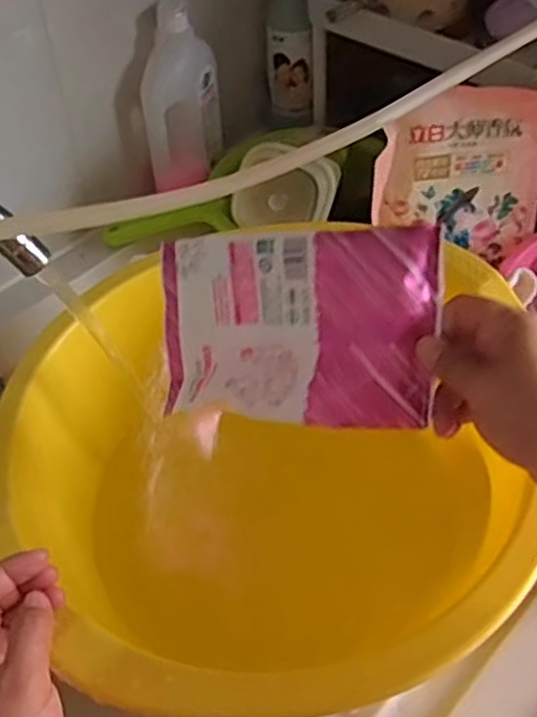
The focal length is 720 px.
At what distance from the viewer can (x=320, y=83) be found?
0.857 m

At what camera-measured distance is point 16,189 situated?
69.5cm

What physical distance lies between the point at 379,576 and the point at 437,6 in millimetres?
554

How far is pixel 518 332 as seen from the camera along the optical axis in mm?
376

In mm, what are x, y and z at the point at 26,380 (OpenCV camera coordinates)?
(-181, 17, 536)

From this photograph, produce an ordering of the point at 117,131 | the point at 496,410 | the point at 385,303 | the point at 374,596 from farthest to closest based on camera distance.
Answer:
the point at 117,131 → the point at 374,596 → the point at 385,303 → the point at 496,410

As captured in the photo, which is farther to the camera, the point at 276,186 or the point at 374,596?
the point at 276,186

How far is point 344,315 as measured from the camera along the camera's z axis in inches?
16.76

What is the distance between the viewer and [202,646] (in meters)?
0.542

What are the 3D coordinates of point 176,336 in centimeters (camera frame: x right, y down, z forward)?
(-6.1, -1.5, 48.2)

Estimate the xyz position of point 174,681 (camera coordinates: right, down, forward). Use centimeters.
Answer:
(-5.0, 17.0, 38.2)

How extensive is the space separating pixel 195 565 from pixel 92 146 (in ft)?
1.454

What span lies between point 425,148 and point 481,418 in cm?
38.1

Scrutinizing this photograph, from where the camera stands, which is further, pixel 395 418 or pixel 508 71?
pixel 508 71

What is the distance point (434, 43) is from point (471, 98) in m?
0.077

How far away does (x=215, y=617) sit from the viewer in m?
0.549

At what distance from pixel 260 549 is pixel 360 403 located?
20.3 cm

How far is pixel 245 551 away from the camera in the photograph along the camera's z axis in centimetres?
56.7

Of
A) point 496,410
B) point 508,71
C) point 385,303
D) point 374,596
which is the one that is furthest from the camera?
point 508,71

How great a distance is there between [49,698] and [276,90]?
28.84 inches

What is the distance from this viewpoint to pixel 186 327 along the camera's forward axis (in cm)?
47.9

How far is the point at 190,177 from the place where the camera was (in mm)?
799
